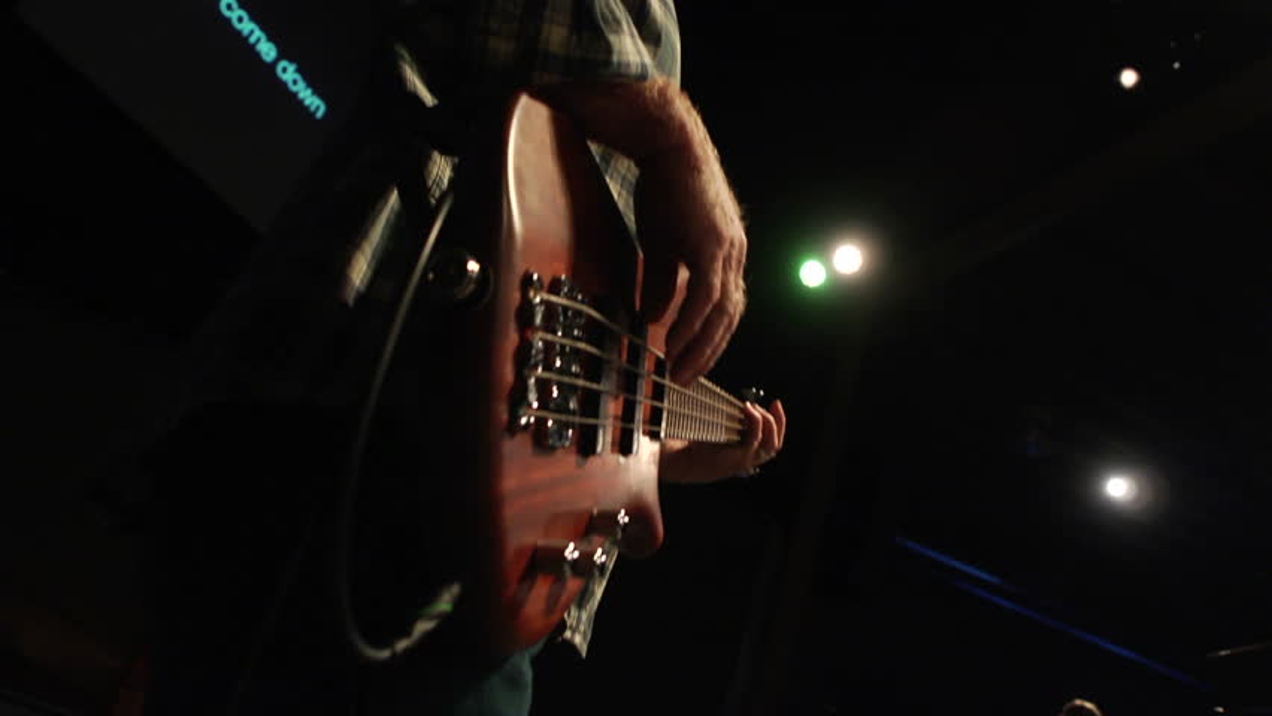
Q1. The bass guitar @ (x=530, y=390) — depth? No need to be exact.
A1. 473 mm.

